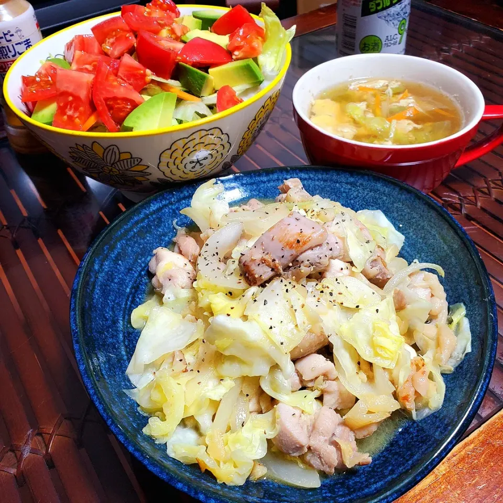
Is the breadth of the tomato wedge located at 113,98 smaller than 4cm? Write 1 for yes and 0 for no. Answer: 1
real length of the tomato wedge located at 113,98? Answer: ~4.7cm
teleop here, will the chicken and cabbage stir fry fit between the pads at 10cm open? Write 1 for yes and 0 for no. Answer: 0
Actual length of the cooked chicken piece located at 280,247, please. Answer: ~5.3cm
For a 25cm opening, is the white salad bowl narrow enough? Write 1 for yes and 0 for no. Answer: 1
how far away is the chicken and cabbage stir fry from the camera in this shot Answer: ~35.8cm
